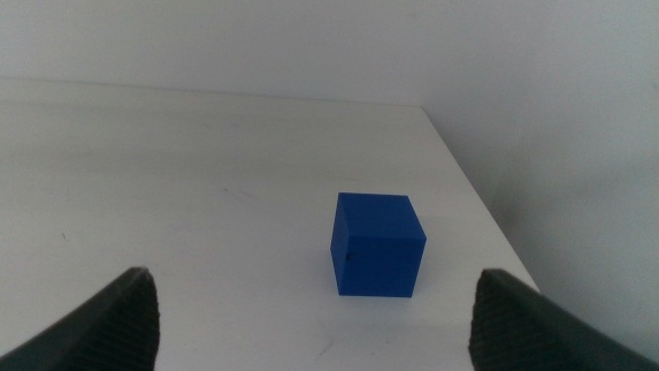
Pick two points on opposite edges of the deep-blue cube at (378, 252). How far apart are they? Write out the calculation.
Physical size ~ 6.7 cm
Endpoints: (376, 295), (381, 195)
Size in the image = sqrt((381 - 376)**2 + (295 - 195)**2) = 100 px
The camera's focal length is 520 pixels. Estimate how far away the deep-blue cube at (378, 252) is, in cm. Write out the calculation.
Depth = focal length * physical size / size in the image = 520 * 6.7 / 100 = 34.8 cm
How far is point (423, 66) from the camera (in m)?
0.628
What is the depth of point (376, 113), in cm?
62.8
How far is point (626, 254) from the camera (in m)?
0.464
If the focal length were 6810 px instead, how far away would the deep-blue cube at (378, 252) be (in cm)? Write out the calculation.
Depth = focal length * physical size / size in the image = 6810 * 6.7 / 100 = 456.3 cm
